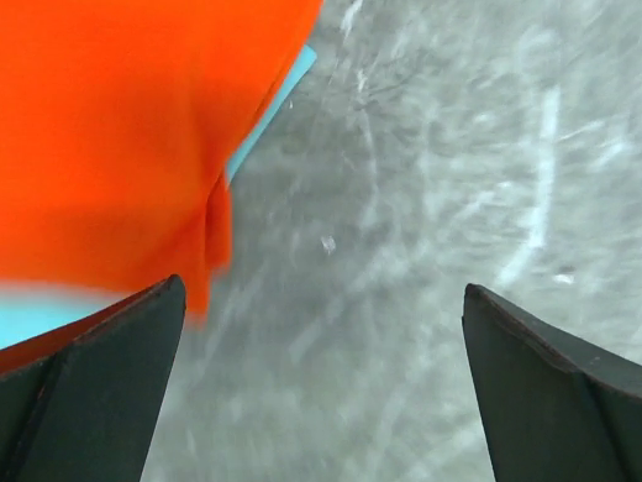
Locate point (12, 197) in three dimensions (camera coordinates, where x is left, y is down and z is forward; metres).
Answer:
(0.118, -0.017, 0.189)

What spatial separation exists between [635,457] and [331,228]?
8.23 inches

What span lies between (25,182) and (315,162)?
0.129 metres

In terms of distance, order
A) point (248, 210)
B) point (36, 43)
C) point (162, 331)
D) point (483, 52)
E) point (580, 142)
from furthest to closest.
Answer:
1. point (580, 142)
2. point (483, 52)
3. point (248, 210)
4. point (36, 43)
5. point (162, 331)

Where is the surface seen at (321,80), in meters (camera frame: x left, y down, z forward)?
(0.000, -0.082, 0.246)

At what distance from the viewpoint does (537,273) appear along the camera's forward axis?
1.041ft

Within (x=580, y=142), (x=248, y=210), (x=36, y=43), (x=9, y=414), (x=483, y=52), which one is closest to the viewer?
(x=9, y=414)

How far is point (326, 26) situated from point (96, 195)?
0.136 metres

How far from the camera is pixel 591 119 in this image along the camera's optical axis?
1.007 ft

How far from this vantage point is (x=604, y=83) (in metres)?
0.304

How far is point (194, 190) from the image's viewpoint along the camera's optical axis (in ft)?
0.691

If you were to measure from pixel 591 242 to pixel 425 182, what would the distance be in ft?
0.473

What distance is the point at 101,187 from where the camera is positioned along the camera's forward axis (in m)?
0.197

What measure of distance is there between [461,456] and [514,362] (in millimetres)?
261

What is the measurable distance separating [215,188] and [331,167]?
66 millimetres

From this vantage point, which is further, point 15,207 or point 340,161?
point 340,161

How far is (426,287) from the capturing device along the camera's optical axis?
29.1 centimetres

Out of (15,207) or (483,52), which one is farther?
(483,52)

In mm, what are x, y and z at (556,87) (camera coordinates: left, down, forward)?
(-147, -96, 292)

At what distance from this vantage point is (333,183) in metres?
0.258

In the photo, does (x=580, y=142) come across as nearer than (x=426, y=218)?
No

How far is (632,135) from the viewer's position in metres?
0.321

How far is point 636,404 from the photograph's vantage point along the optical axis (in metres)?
0.060
